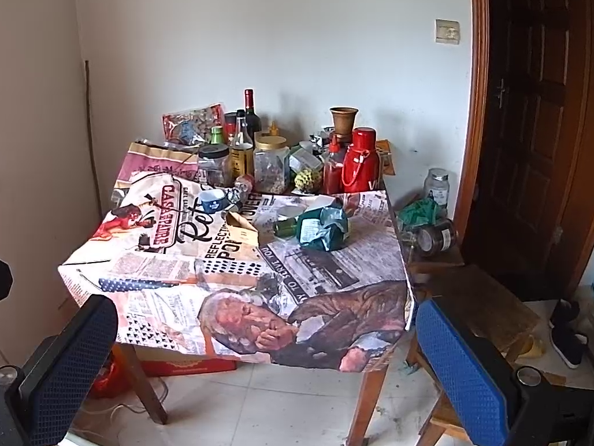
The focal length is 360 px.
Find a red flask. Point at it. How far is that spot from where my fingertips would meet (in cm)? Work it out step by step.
Where the fingertips would meet: at (267, 298), depth ~ 12.9 cm
Red flask: at (362, 161), depth ~ 91.9 cm
Ahead = object depth - fingertip depth = 91.9 - 12.9 = 79.0 cm
Right of the fingertips ~ 26.1 cm
Down from the fingertips ~ -14.0 cm
Straight-line distance = sqrt(ahead**2 + right**2 + down**2) = sqrt(79.0**2 + 26.1**2 + (-14.0)**2) = 84.4 cm
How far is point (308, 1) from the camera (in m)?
1.078
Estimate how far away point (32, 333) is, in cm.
105.2
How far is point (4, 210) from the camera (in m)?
0.963
